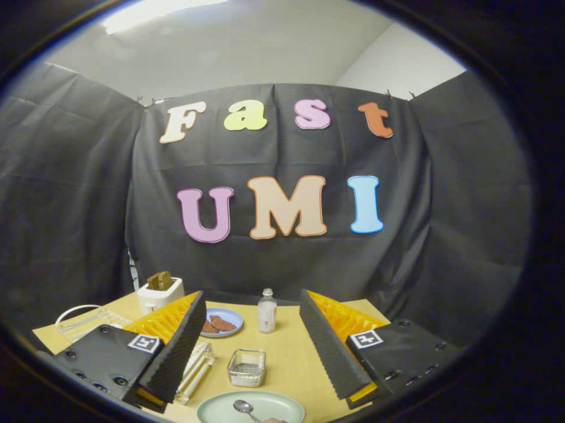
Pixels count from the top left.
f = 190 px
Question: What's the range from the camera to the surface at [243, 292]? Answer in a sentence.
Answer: The depth of the surface at [243, 292] is 35.4 inches.

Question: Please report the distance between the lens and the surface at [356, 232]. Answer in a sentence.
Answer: The depth at the surface at [356, 232] is 35.3 inches.

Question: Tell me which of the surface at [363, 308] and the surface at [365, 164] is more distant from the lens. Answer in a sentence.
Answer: Of the pair the surface at [363, 308] and the surface at [365, 164], the one farther out is the surface at [365, 164].

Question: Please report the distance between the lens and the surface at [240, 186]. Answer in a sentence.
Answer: The depth at the surface at [240, 186] is 37.6 inches.

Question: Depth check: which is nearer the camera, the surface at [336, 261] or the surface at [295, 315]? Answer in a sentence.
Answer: The surface at [336, 261] and the surface at [295, 315] differ in depth, and the closer of them is the surface at [295, 315].

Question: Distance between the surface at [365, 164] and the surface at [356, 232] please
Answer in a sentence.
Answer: distance from the surface at [365, 164] to the surface at [356, 232] is roughly 16.5 inches

